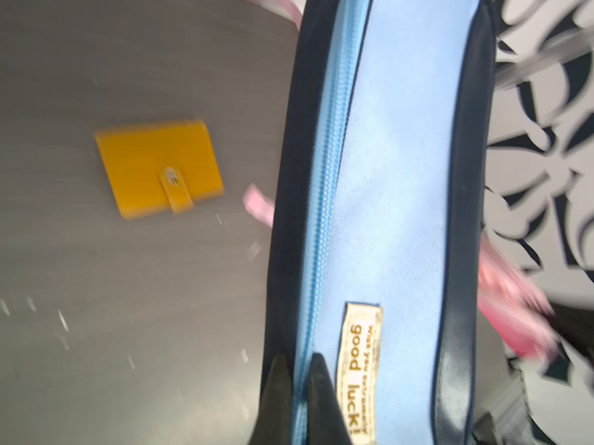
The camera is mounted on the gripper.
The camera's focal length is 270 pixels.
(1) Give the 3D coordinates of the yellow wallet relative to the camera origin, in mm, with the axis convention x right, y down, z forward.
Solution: [-145, -51, 281]
